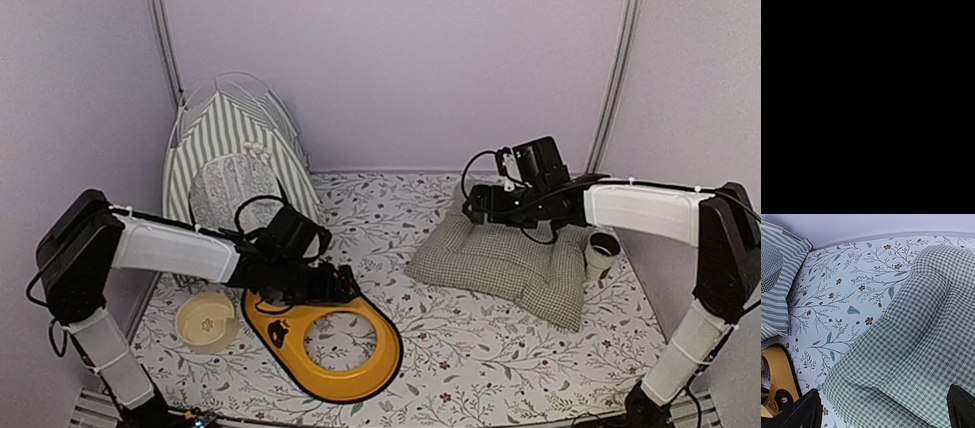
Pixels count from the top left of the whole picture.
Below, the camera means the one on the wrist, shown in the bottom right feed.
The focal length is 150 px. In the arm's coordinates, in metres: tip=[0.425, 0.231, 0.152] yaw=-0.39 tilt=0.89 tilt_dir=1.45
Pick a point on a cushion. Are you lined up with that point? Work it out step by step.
Cushion: pixel (953, 330)
Where the gripper would land if it went straight down: (907, 390)
Error right in the image ≈ 0.064 m
Error up in the image ≈ 0.066 m
Image right, in the arm's axes = (cos(yaw), sin(yaw)) = (cos(-0.39), sin(-0.39)) = (0.925, -0.380)
Image up, in the arm's axes = (-sin(yaw), cos(yaw)) = (0.380, 0.925)
Move = error right × image right + error up × image up = 0.064 × (0.925, -0.380) + 0.066 × (0.380, 0.925) = (0.084, 0.037) m
New position = tip + move = (0.425, 0.231) + (0.084, 0.037) = (0.509, 0.268) m
Distance to move = √(0.084² + 0.037²) = 0.092 m
Lined up (within 0.02 m)? 0.092 ≥ 0.02, so no
